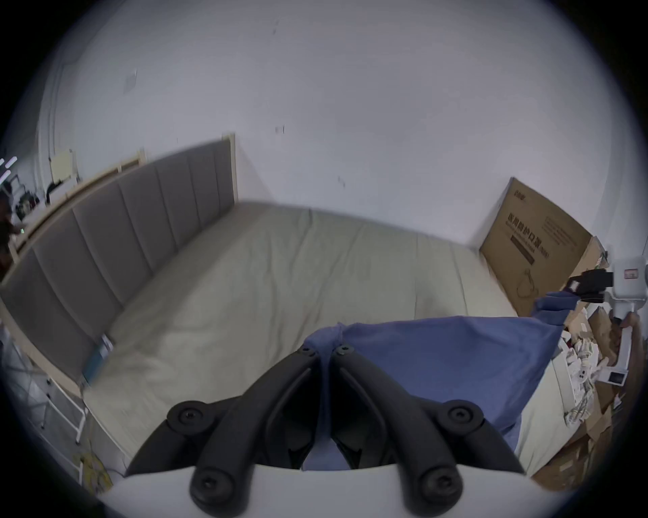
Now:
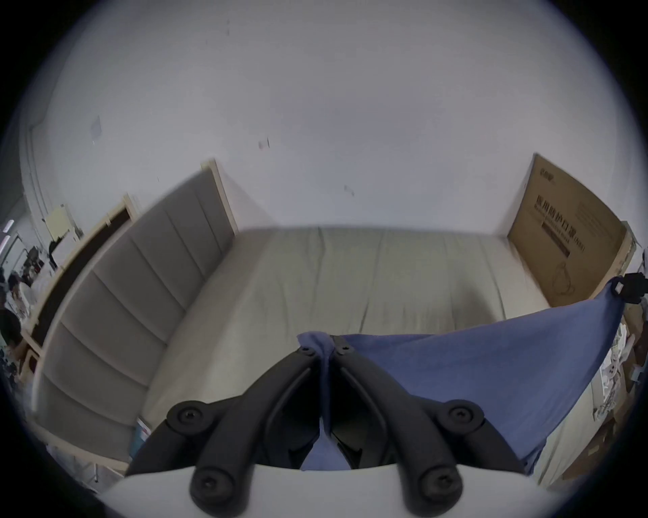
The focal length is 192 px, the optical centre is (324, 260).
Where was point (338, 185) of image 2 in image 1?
[332, 175]
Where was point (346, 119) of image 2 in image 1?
[350, 122]
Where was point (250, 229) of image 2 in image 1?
[248, 201]
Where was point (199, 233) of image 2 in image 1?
[207, 188]
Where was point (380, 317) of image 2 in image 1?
[350, 277]
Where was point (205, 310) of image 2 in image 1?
[196, 251]
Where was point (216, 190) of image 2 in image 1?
[229, 159]
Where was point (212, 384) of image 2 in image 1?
[187, 308]
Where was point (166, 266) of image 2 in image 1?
[174, 204]
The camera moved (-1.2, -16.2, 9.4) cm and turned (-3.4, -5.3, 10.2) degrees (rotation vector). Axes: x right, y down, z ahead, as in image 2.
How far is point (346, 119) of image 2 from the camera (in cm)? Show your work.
Match in image 1: (350, 122)
Lens distortion: too large to triangulate
Depth by eye ≈ 56.4 cm
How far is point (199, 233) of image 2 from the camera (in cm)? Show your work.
Match in image 1: (207, 188)
Lens distortion: too large to triangulate
Depth by eye ≈ 64.7 cm
